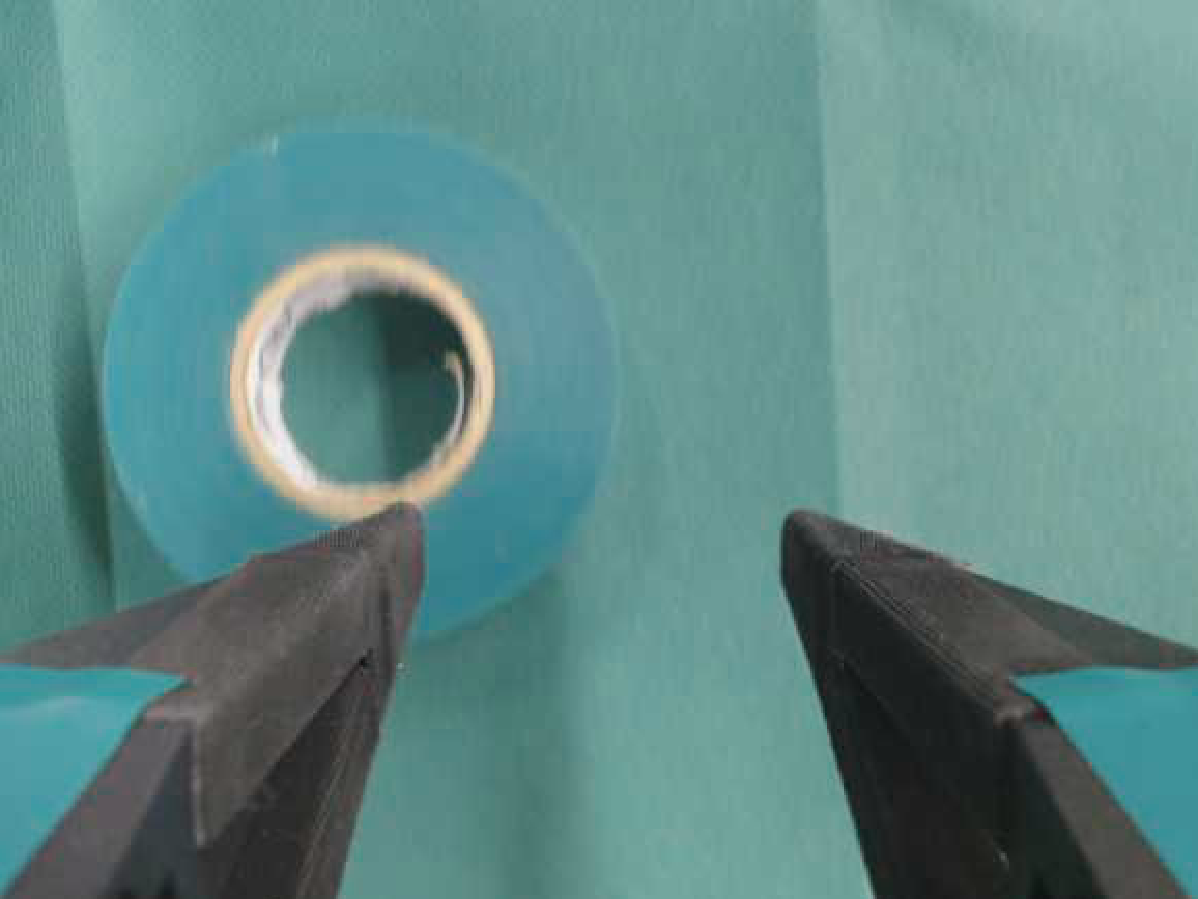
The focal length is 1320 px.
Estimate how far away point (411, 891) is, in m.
0.199
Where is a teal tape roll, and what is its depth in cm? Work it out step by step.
Position in the image: (316, 218)
Edges: (115, 312), (609, 428)
Size in pixels = sqrt((609 - 115)^2 + (428 - 312)^2) = 507 px
Real size: about 6.8 cm
Distance = focal length * real size / size in pixels = 1320 * 6.8 / 507 = 17.7 cm
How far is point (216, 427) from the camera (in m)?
0.179
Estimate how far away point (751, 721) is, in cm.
20.0
